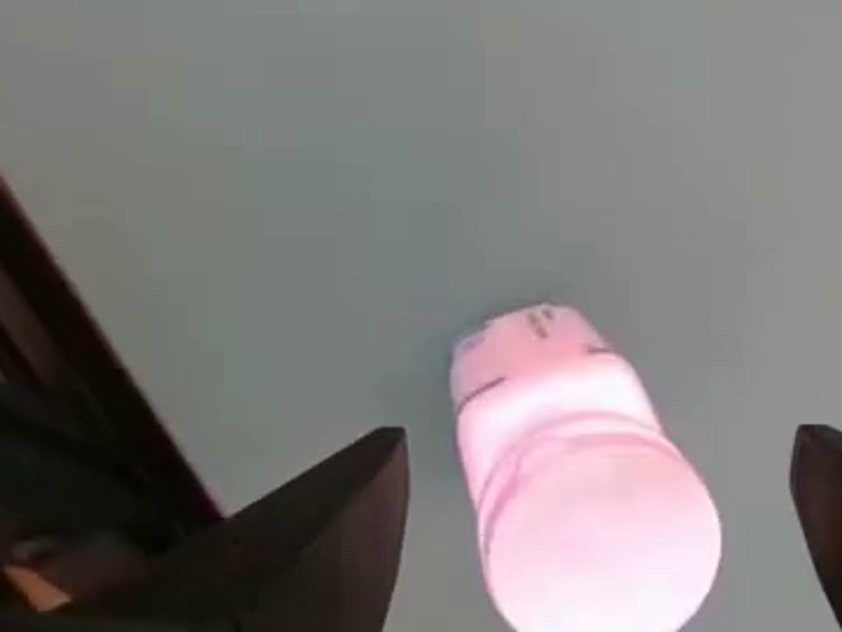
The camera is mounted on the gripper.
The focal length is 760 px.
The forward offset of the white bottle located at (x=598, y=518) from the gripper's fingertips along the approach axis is 12 mm.
